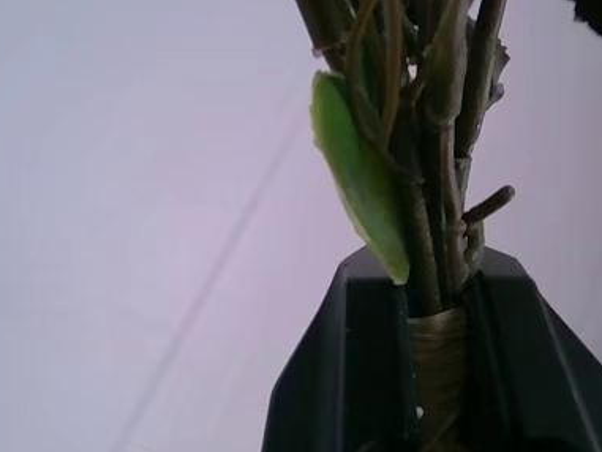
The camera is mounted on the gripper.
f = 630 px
Between the surface at x=580, y=418 and the bushy bouquet @ x=421, y=71, the distance is 0.041 m.
Between the surface at x=321, y=136 and the surface at x=410, y=367, the distance is 0.028 m.
Between the surface at x=466, y=302 and the surface at x=424, y=43, the distance is 0.033 m.
